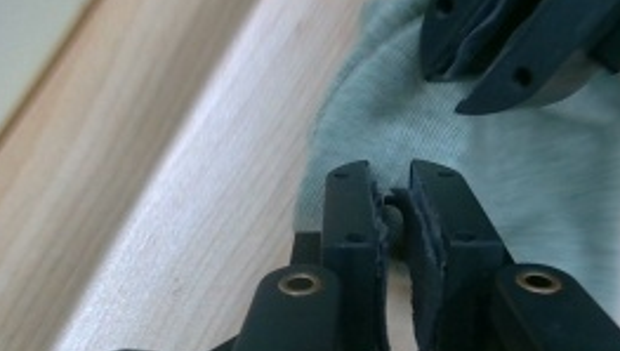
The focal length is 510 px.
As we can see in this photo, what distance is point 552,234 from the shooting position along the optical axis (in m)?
0.112

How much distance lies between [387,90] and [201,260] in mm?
65

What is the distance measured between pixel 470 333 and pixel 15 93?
135 millimetres

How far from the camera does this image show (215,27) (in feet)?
0.518

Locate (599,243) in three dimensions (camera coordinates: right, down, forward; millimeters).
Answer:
(67, 16, 112)

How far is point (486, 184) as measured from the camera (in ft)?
0.381

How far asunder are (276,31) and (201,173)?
4.8cm

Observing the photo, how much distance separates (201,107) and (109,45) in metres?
0.035

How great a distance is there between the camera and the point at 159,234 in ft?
0.454

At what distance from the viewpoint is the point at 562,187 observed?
0.113m

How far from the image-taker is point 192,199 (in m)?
0.141

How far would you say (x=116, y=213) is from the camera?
14.1cm

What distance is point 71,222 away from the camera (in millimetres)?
141

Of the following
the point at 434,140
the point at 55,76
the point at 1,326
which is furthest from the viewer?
the point at 55,76

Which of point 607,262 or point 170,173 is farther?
point 170,173

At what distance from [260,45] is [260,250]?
6.1cm

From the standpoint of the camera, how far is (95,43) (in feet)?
0.520

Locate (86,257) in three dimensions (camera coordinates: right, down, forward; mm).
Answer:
(-58, 22, 138)

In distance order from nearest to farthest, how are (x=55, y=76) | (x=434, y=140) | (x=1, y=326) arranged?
1. (x=434, y=140)
2. (x=1, y=326)
3. (x=55, y=76)

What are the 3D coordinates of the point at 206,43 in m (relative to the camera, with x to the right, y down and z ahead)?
(-0.030, -0.038, 0.156)

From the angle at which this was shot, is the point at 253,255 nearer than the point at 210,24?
Yes

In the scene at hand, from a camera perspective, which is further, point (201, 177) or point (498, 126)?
point (201, 177)

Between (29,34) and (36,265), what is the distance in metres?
0.060
